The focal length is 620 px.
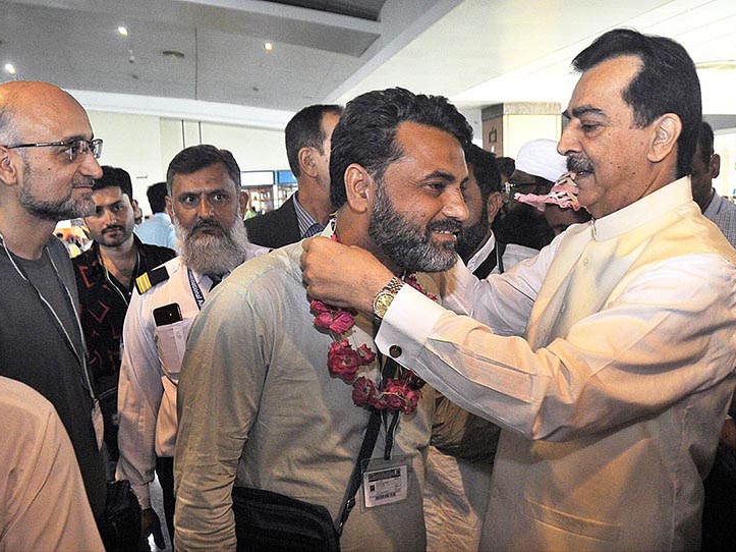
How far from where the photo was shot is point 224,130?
56.3 feet

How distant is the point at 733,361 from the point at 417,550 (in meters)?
0.90

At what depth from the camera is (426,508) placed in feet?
8.93

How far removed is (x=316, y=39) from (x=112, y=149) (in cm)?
756

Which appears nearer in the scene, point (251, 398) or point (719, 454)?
point (251, 398)

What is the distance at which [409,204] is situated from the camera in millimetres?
1564

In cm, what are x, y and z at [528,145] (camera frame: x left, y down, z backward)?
(-93, -75, -359)

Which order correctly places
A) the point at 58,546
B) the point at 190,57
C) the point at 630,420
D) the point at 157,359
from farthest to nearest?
1. the point at 190,57
2. the point at 157,359
3. the point at 630,420
4. the point at 58,546

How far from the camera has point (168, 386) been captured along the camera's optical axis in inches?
92.1

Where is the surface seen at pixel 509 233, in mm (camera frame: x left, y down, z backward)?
(-937, -280, -4122)

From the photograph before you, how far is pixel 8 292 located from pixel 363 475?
1169 millimetres

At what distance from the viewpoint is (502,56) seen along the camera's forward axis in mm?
8822

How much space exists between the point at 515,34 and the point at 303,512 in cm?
740

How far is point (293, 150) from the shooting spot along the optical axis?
10.5 feet

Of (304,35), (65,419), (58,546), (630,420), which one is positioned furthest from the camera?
(304,35)

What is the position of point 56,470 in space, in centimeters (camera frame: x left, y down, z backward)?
(52, 32, -103)

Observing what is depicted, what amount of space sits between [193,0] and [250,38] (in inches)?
84.3

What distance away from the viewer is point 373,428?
154cm

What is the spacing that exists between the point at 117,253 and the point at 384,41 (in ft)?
21.2

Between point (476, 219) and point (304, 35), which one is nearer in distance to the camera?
point (476, 219)

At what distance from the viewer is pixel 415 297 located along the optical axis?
1.31 m

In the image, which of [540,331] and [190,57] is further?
[190,57]

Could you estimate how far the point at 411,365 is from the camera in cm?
133
